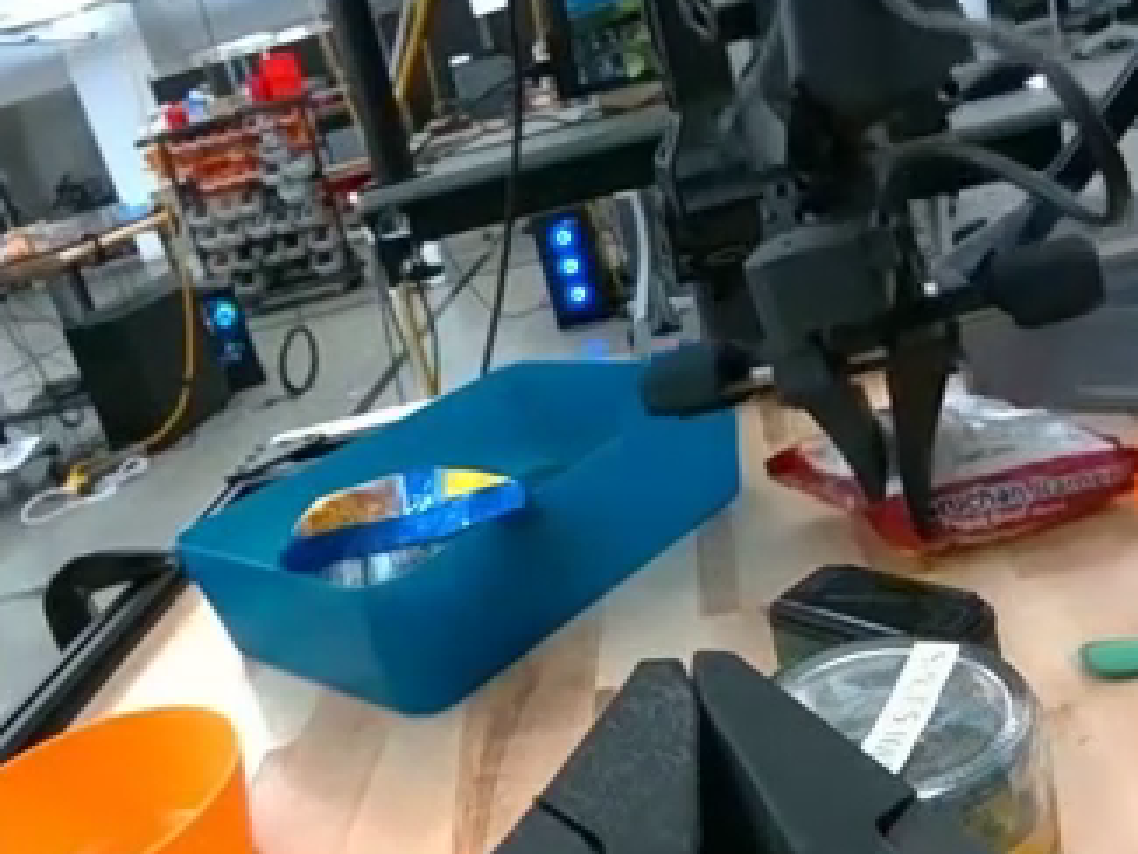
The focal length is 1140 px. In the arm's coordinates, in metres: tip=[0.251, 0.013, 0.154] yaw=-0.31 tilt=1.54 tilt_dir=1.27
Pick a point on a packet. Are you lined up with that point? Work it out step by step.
Packet: at (985, 491)
Going straight down, the gripper lands: below the image
Gap right in the image ≈ 0.125 m
Gap up in the image ≈ 0.354 m
Image right, in the arm's axes = (cos(yaw), sin(yaw)) = (cos(-0.31), sin(-0.31)) = (0.952, -0.305)
Image up, in the arm's axes = (-sin(yaw), cos(yaw)) = (0.305, 0.952)
Move = gap right * image right + gap up * image up = 0.125 * (0.952, -0.305) + 0.354 * (0.305, 0.952) = (0.227, 0.299) m
Goal = tip + move = (0.251, 0.013) + (0.227, 0.299) = (0.478, 0.312) m
Length of the move = sqrt(0.227^2 + 0.299^2) = 0.375 m
Lined up (within 0.02 m)? 0.375 >= 0.02, so no
